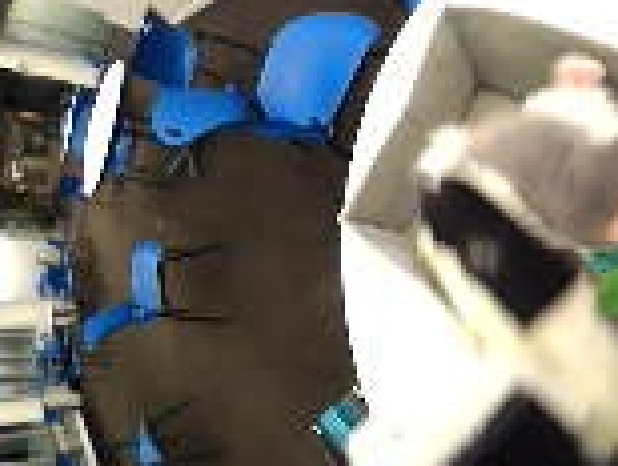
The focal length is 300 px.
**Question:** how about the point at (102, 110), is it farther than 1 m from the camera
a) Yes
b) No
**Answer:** a)

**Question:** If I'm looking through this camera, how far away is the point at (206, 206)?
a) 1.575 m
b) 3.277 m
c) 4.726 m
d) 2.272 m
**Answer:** d)

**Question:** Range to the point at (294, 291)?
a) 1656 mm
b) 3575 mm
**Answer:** a)

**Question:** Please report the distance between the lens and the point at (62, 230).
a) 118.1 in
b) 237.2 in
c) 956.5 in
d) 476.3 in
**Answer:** b)

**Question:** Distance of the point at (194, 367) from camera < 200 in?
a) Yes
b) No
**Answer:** a)

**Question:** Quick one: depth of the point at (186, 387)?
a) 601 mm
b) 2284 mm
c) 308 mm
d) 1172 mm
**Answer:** b)

